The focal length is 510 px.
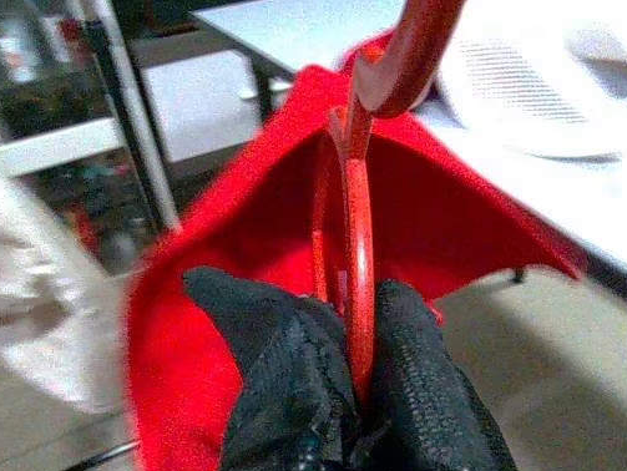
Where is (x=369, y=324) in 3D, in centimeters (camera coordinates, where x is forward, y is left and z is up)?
(6.8, -0.8, -1.2)

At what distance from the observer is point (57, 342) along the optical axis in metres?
0.536

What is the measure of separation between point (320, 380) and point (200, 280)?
0.052 m

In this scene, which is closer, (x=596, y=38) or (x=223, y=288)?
(x=223, y=288)

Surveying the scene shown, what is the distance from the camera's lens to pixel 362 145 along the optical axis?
82mm

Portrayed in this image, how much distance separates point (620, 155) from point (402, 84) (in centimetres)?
19.4

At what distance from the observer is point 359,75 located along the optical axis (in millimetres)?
70

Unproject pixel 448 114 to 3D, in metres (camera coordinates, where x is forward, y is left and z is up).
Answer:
(0.261, -0.069, 0.062)

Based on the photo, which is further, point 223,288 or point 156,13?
point 156,13

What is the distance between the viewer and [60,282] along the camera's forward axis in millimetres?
505

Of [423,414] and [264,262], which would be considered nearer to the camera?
[423,414]

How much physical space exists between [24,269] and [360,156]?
0.490 metres

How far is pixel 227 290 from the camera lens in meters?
0.097

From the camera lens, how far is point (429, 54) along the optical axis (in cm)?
5.5

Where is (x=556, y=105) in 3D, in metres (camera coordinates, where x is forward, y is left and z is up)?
(0.234, -0.111, 0.059)

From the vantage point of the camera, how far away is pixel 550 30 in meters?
0.247

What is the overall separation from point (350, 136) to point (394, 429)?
44 mm

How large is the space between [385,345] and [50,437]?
987 mm

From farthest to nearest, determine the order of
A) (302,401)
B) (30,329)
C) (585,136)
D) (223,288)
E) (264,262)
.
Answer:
(30,329), (585,136), (264,262), (223,288), (302,401)

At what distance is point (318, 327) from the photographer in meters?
0.068

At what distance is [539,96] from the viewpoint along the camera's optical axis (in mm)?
239

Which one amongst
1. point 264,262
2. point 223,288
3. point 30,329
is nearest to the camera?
point 223,288

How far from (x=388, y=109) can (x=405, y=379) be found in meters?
0.033
